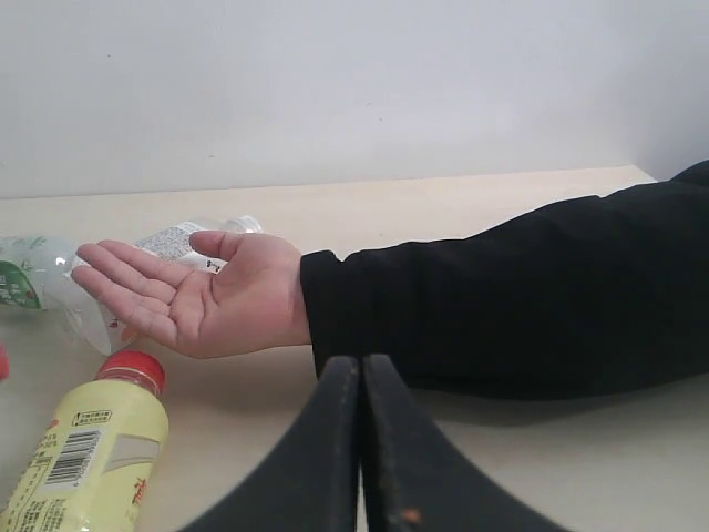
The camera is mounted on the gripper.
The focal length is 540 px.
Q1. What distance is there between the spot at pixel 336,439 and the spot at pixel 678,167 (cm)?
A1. 79.4 cm

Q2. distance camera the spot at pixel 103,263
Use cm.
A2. 34.6 cm

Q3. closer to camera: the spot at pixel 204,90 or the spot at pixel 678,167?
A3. the spot at pixel 204,90

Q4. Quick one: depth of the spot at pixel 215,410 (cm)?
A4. 37.1 cm

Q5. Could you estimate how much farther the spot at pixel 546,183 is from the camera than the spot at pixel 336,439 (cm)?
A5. 60.1 cm

